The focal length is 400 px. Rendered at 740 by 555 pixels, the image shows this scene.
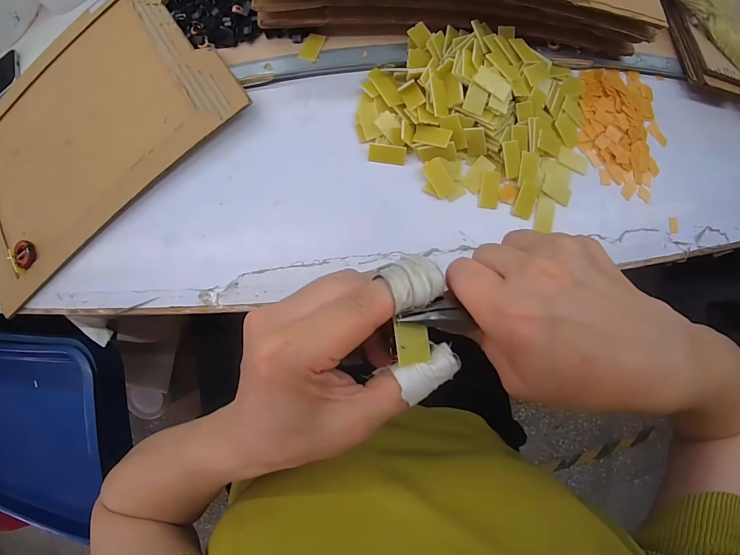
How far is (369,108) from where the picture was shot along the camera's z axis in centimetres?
29.4

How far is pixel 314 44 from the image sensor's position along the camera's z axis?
0.968ft

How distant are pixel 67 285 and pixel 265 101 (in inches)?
10.03

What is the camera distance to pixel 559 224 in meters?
0.299

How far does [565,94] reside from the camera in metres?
0.294

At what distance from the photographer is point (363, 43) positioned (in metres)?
0.298

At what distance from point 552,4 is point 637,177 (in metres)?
0.166

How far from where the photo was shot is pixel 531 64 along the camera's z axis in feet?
0.896

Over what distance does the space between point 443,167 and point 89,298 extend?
328 millimetres

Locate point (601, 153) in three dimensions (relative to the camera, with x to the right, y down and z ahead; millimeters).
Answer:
(202, -99, 293)

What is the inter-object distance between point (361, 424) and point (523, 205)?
0.704ft

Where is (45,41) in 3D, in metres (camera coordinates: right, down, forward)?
(-0.401, -0.289, 0.312)

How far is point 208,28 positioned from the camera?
29.1cm

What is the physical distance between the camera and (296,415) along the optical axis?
157mm

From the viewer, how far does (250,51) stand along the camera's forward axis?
0.299m

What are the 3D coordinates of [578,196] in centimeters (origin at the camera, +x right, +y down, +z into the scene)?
(17.5, -6.2, 29.8)
